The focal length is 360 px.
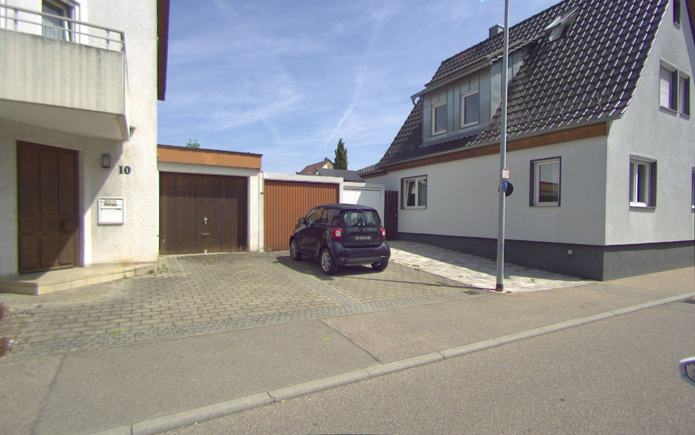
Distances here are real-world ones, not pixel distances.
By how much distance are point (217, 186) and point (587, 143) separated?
10265 mm

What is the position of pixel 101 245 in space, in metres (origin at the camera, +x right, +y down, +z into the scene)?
(-4.91, 0.48, 7.05)

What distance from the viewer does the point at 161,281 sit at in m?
6.46

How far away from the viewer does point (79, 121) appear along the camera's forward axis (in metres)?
5.97

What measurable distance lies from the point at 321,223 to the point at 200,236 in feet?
14.2

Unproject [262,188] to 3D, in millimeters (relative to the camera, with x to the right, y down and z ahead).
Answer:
(-2746, -956, 11140)

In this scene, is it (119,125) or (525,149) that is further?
(525,149)

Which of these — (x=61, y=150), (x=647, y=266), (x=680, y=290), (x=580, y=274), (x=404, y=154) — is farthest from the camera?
(x=404, y=154)

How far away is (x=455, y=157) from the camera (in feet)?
43.1

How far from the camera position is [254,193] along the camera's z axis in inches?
432

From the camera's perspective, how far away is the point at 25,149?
6.01m

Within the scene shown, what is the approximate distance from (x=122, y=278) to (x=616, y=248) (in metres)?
11.8

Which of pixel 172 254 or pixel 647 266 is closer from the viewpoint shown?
pixel 172 254

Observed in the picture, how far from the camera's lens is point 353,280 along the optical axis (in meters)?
7.47

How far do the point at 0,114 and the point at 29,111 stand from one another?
0.65m

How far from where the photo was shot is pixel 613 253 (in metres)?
9.54

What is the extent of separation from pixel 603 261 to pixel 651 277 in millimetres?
1326

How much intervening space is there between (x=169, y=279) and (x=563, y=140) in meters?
10.2

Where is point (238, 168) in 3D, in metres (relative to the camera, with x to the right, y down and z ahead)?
(-3.36, -1.48, 10.69)

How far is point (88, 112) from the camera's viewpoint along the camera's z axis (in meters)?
5.38

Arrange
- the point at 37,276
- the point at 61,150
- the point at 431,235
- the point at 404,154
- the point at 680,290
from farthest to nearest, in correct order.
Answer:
the point at 404,154 → the point at 431,235 → the point at 680,290 → the point at 61,150 → the point at 37,276

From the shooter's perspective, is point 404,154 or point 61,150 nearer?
point 61,150

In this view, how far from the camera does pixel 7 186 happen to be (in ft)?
18.6
